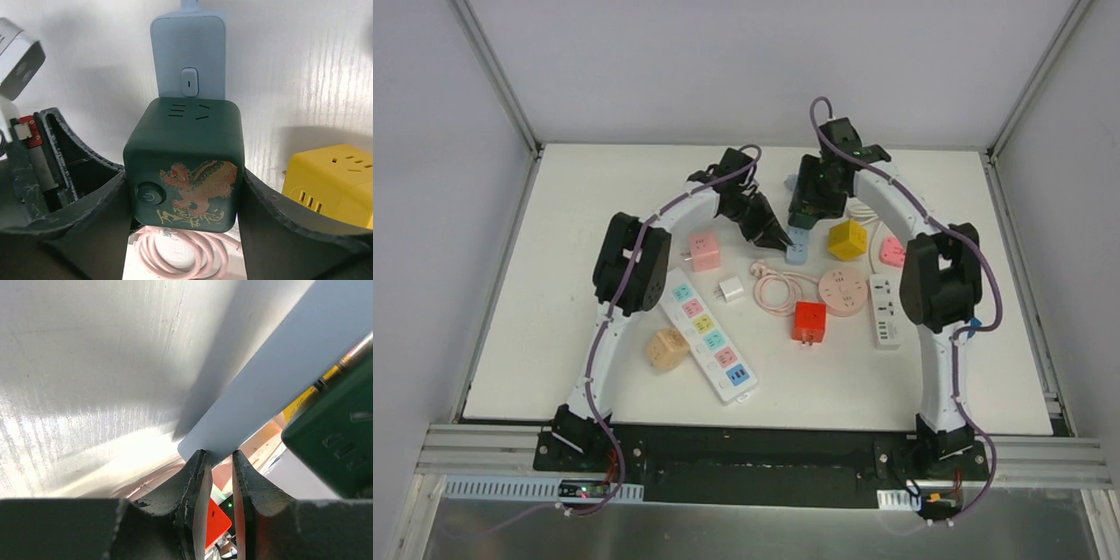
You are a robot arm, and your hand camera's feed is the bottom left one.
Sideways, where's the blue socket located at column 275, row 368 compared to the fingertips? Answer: right by 2.4 cm
